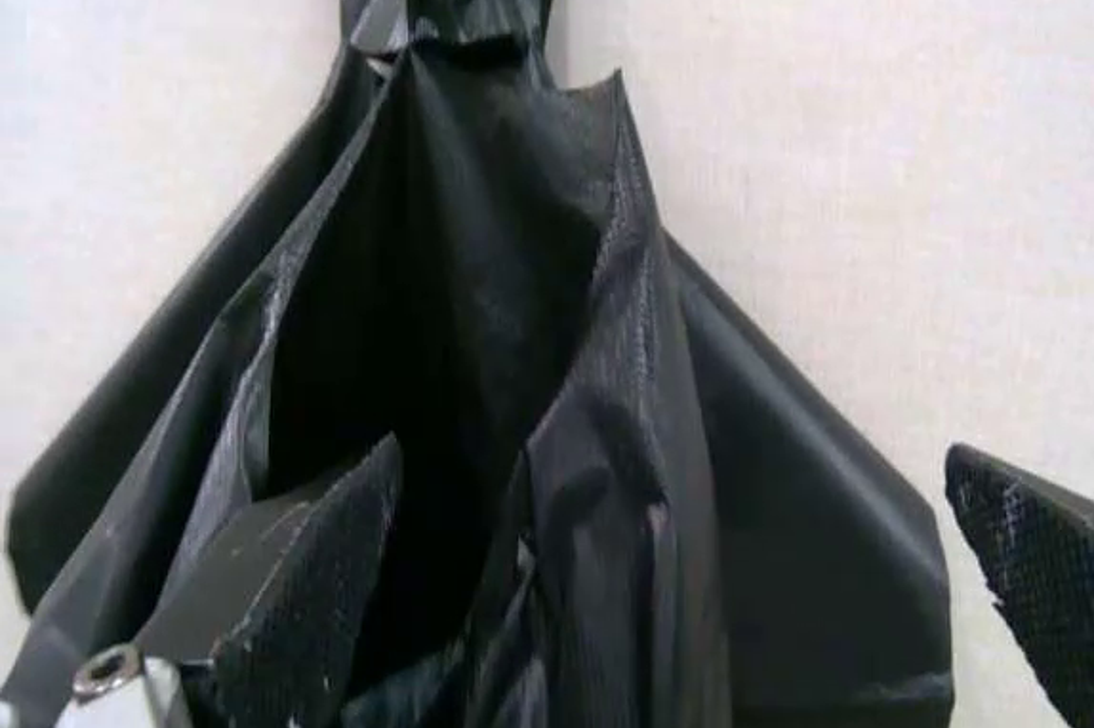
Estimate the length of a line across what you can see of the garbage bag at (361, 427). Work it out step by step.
Real span ≈ 23.4 cm
Opposite edges: (57, 440), (832, 408)
Span in pixels = √((832 − 57)² + (440 − 408)²) = 776 px
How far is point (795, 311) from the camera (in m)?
0.185
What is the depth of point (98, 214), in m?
0.202
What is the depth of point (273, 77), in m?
0.186
